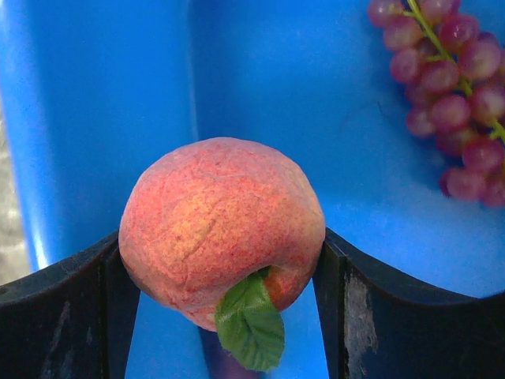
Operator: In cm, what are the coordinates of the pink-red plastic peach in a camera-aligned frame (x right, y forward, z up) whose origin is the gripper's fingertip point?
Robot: [-0.1, -5.6, 1.5]
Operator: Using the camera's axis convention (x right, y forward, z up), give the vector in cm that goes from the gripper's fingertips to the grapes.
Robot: [12.2, 2.4, 7.0]
